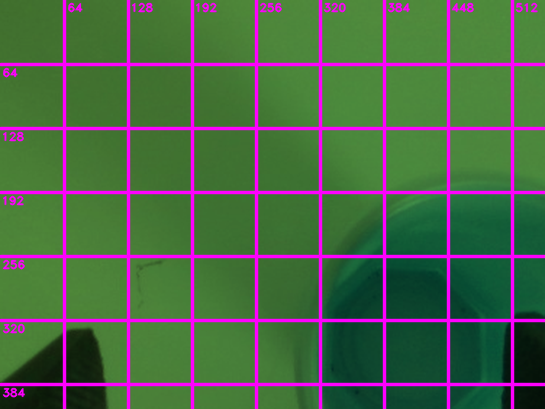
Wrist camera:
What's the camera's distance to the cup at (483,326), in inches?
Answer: 7.7in
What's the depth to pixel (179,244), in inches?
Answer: 7.9in
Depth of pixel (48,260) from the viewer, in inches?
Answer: 7.8in
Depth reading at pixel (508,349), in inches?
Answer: 4.6in
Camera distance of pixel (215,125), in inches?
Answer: 8.2in
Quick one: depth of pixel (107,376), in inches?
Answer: 7.5in
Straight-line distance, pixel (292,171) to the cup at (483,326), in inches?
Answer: 2.9in
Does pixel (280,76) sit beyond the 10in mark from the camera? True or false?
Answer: false
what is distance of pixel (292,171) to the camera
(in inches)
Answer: 8.1in
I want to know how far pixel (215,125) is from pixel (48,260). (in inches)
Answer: 2.6in
